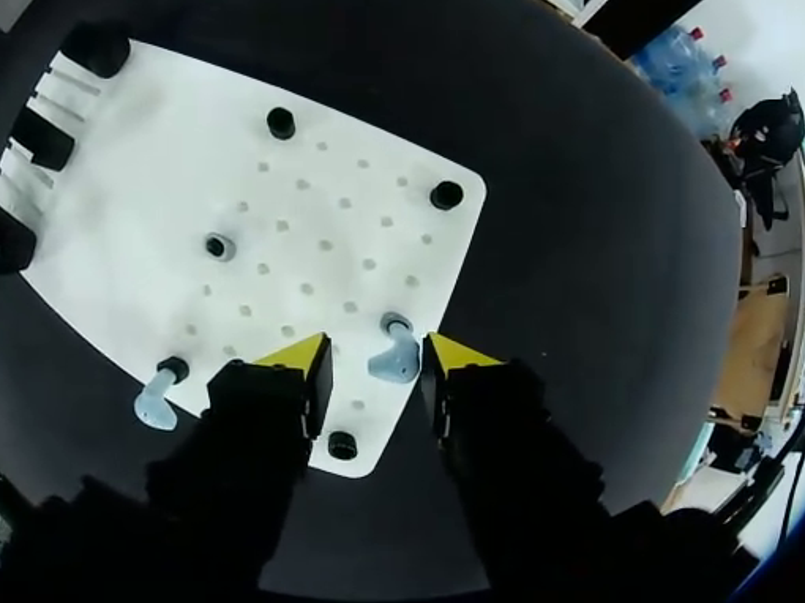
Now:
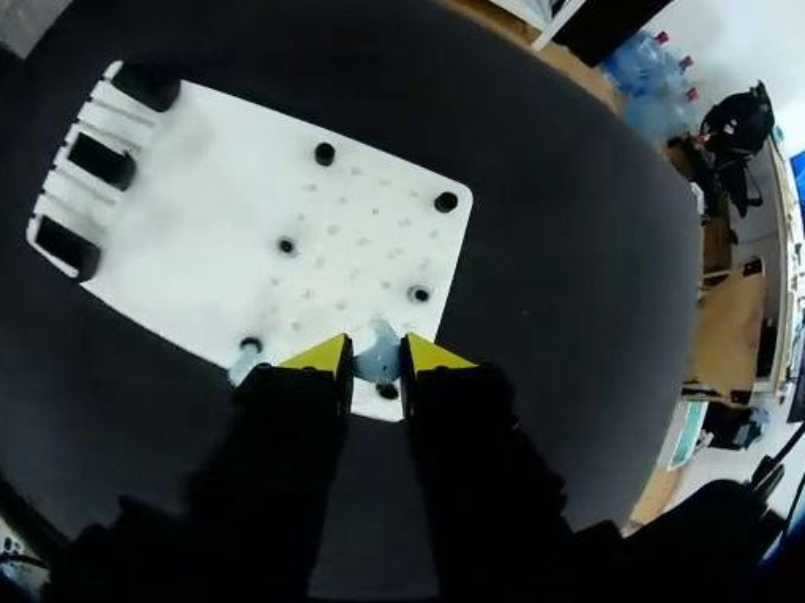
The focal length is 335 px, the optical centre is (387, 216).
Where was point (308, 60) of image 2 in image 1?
[282, 11]
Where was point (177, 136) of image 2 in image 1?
[120, 105]
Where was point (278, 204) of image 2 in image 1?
[218, 188]
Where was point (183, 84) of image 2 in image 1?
[135, 44]
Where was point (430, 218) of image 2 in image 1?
[422, 216]
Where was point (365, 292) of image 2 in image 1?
[323, 315]
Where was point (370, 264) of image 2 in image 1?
[332, 276]
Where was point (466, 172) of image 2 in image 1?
[475, 159]
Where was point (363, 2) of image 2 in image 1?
out of view
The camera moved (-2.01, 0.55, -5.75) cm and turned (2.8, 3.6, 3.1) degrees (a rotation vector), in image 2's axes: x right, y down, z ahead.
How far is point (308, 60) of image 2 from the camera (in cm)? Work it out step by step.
In image 1: (282, 11)
Lens distortion: too large to triangulate
Estimated depth ~ 22.1 cm
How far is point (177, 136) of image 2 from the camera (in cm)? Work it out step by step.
In image 1: (120, 105)
Lens distortion: too large to triangulate
Estimated depth ~ 18.1 cm
